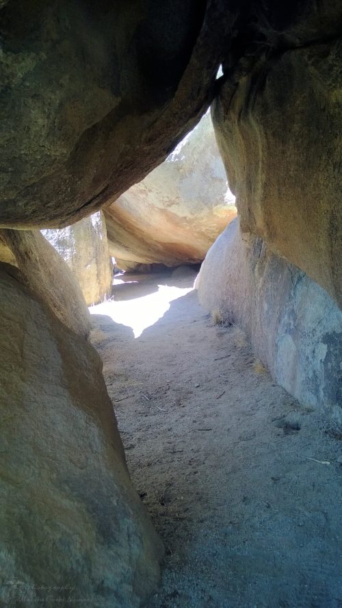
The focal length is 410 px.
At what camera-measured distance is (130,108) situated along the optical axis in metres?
1.71

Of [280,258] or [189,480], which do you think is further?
[280,258]

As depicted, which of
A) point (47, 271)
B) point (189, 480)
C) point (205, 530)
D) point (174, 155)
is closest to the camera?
point (205, 530)

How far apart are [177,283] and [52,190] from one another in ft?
24.6

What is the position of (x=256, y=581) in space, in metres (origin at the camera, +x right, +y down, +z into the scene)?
(0.29, 0.94, 1.38)

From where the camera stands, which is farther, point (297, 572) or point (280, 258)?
point (280, 258)

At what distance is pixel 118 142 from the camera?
1.79 metres

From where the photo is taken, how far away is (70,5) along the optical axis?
1.35m

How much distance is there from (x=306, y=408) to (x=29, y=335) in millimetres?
1692

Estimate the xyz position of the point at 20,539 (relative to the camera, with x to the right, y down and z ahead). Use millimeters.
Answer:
(-408, 636, 1104)

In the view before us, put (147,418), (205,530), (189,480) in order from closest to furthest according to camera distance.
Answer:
(205,530) → (189,480) → (147,418)

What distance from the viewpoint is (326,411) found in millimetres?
2275

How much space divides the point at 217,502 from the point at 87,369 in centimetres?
82

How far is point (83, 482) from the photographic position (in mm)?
1334

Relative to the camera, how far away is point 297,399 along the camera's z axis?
103 inches

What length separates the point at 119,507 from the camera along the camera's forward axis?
1356mm

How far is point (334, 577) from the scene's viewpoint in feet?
4.47

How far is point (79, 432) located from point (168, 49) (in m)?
1.63

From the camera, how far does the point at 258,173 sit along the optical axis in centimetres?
240

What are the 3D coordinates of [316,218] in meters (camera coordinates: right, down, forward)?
(0.72, -0.42, 2.02)

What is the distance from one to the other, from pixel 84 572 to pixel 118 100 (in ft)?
5.37

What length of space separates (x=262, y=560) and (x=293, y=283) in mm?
1819

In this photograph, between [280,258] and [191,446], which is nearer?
[191,446]
